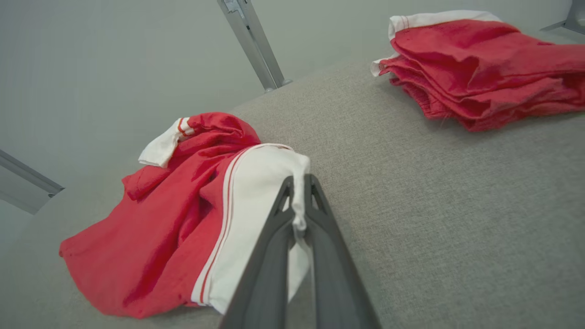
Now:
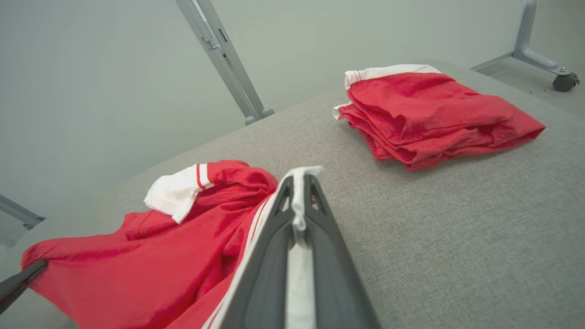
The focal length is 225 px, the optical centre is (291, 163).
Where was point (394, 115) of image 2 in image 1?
[460, 58]
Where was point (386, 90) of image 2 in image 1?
[439, 40]
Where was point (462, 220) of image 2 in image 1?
[541, 188]
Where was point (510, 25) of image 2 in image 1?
out of view
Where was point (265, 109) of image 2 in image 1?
[285, 81]
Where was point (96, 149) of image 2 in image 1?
[115, 120]
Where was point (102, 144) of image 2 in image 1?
[120, 115]
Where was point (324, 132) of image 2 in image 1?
[359, 93]
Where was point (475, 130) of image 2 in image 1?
[560, 80]
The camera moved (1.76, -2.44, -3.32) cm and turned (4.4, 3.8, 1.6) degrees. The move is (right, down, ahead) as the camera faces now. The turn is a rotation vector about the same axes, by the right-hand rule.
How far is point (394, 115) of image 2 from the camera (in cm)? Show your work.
In image 1: (460, 58)
Lens distortion: small
Corrected for the turn = (460, 58) rotated by (-4.4, -3.8, -1.6) degrees = (430, 78)
Parallax in y = 78 - 115 = -37 px
Pixels from centre = 78 - 163 = -85 px
Depth = (focal length * move down - pixels from centre * move ahead) / parallax = (225 * (-2.44) - (-85) * (-3.32)) / (-37) = (-549 - 282.2) / (-37) = -831.2 / (-37) = 22.5 cm
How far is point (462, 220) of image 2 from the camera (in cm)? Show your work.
In image 1: (541, 188)
Lens distortion: too large to triangulate
Depth ≈ 19.3 cm
